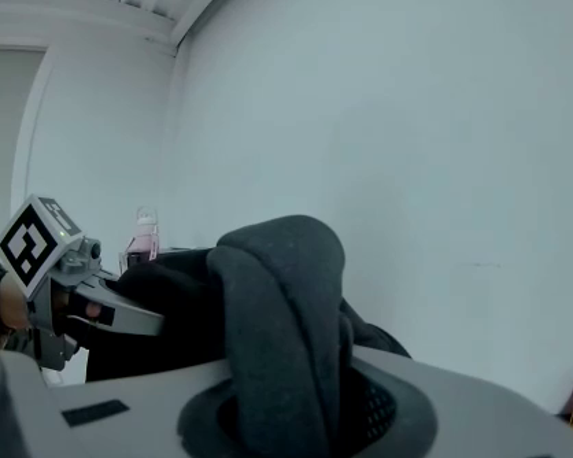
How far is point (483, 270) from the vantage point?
0.965ft

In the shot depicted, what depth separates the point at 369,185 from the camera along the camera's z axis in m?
0.462

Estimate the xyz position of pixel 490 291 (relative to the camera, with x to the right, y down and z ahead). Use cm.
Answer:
(39.6, 12.4, 28.3)

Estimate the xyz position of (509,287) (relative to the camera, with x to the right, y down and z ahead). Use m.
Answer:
(0.423, 0.113, 0.256)

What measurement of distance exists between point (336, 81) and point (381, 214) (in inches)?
15.87

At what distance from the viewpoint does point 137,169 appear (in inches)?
49.25

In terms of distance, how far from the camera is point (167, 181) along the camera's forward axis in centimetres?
131.2

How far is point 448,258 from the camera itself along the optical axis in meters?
0.344

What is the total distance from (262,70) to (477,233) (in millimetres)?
903

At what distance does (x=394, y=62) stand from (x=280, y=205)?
0.516 metres

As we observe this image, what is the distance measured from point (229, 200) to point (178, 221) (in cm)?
56.7

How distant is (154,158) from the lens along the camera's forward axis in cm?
132.6

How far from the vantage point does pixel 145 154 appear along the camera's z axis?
128.5cm

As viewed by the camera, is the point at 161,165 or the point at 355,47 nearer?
the point at 355,47

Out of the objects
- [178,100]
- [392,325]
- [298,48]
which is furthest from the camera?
[178,100]

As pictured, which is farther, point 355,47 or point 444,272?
point 355,47

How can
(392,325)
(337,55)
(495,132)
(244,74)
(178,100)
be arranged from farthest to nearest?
(178,100), (244,74), (337,55), (392,325), (495,132)

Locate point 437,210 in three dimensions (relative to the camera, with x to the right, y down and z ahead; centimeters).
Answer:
(30.9, -4.0, 35.7)

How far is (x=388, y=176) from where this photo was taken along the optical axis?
1.406 ft

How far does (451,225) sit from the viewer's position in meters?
0.339

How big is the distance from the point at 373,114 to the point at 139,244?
0.938 m

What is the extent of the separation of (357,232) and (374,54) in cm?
48.4

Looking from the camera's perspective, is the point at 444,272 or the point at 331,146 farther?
the point at 331,146
